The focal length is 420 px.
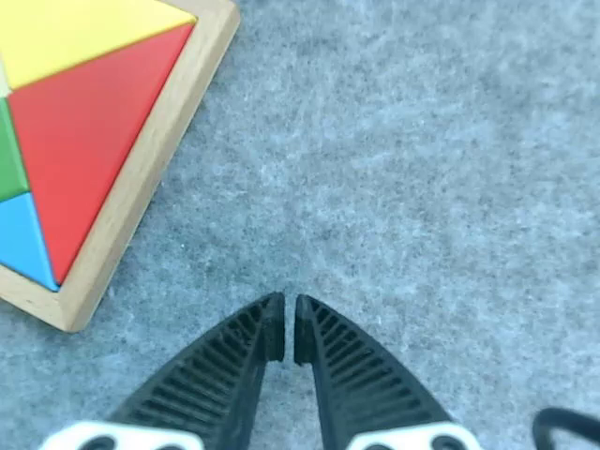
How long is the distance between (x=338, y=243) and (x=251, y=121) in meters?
0.052

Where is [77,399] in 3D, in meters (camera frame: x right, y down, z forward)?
(-0.076, 0.057, 0.138)

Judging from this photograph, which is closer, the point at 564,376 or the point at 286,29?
the point at 564,376

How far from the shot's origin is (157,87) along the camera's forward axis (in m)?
0.140

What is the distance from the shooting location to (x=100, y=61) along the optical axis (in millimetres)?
143

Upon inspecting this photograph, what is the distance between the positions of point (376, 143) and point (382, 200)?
0.064ft

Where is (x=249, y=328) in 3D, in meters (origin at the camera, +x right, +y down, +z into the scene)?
(-0.016, 0.027, 0.112)

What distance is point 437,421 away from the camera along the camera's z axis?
7.9cm

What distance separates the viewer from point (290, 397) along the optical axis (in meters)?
0.134

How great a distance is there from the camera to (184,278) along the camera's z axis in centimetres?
14.1

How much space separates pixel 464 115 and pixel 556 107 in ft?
0.098

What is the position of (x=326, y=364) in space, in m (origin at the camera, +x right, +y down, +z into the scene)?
(0.003, 0.031, 0.096)

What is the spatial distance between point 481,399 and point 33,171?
160 millimetres

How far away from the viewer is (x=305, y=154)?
0.472 ft

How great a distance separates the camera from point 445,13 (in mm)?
147

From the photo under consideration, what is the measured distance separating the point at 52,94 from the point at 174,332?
0.089 metres

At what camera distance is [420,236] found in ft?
0.452

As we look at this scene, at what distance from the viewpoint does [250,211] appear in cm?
14.2

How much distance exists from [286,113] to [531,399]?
12.0 centimetres

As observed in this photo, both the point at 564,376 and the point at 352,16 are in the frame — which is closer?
the point at 564,376
